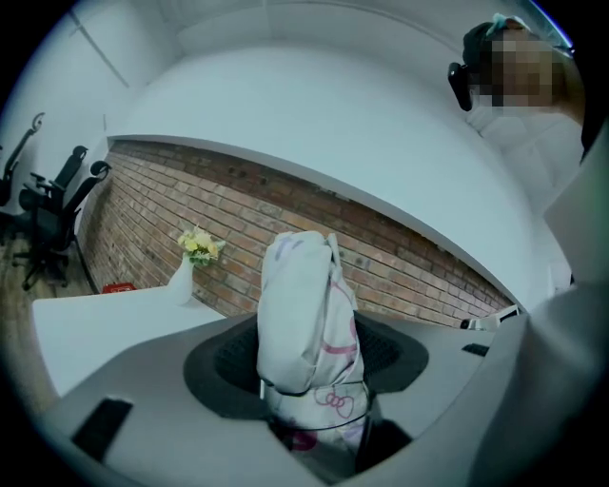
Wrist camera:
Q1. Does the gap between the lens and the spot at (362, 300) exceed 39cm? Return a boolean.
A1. true

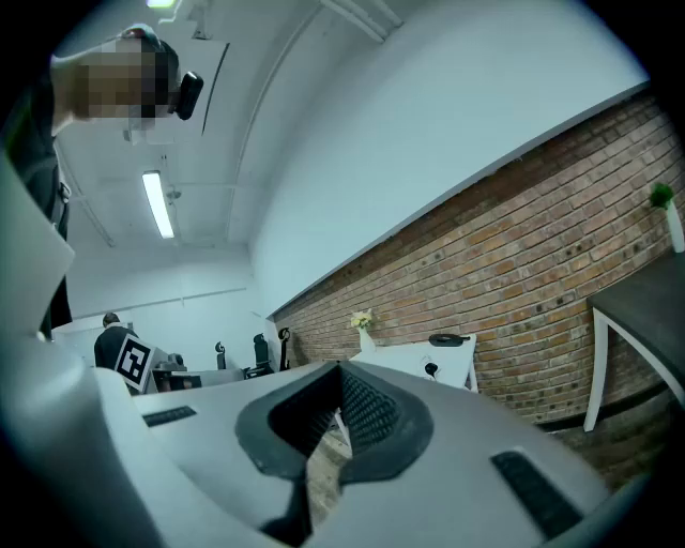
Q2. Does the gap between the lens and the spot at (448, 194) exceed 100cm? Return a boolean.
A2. false

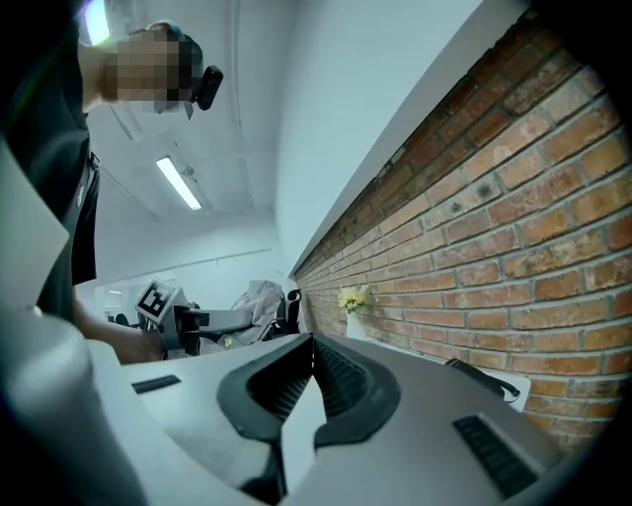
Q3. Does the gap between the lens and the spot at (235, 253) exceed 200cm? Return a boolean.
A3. true

